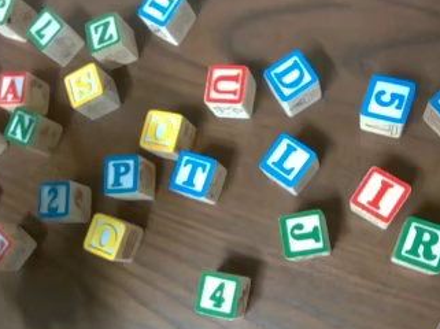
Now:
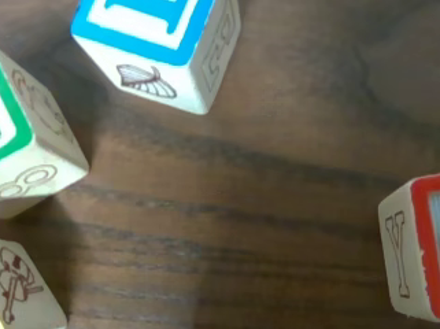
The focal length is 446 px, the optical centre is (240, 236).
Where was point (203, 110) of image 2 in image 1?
[176, 43]
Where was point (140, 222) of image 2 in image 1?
[150, 77]
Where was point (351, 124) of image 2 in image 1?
[222, 55]
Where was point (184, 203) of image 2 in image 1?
[164, 73]
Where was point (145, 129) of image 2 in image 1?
[159, 47]
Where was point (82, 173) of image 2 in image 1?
[136, 58]
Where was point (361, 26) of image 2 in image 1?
[234, 22]
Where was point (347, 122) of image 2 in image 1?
[220, 54]
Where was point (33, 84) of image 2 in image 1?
[126, 26]
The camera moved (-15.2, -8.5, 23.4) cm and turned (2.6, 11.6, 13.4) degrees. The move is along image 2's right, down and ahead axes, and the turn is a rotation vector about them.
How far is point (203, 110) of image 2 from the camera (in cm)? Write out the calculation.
In image 1: (176, 43)
Lens distortion: small
Corrected for the turn = (176, 43) rotated by (-2.6, -11.6, -13.4) degrees = (39, 87)
Disparity in x = 39 - 203 = -164 px
Pixels from centre = 39 - 240 = -201 px
Depth = (focal length * move right - pixels from centre * move ahead) / disparity = (446 * (-15.2) - (-201) * 23.4) / (-164) = (-6779.2 - (-4703.4)) / (-164) = -2075.8 / (-164) = 12.7 cm
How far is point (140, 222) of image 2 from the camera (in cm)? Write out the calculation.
In image 1: (150, 77)
Lens distortion: small
Corrected for the turn = (150, 77) rotated by (-2.6, -11.6, -13.4) degrees = (18, 126)
Disparity in x = 18 - 140 = -122 px
Pixels from centre = 18 - 240 = -222 px
Depth = (focal length * move right - pixels from centre * move ahead) / disparity = (446 * (-15.2) - (-222) * 23.4) / (-122) = (-6779.2 - (-5194.8)) / (-122) = -1584.4 / (-122) = 13.0 cm
